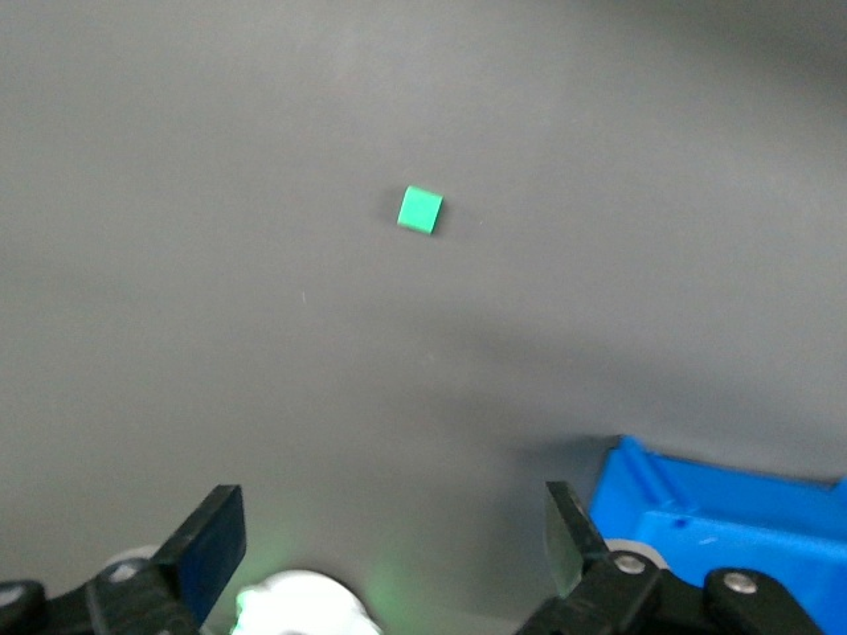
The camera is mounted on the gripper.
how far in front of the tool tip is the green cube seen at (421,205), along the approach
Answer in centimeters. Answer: 37.9
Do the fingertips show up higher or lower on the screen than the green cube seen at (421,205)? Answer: lower
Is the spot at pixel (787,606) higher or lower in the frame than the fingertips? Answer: lower
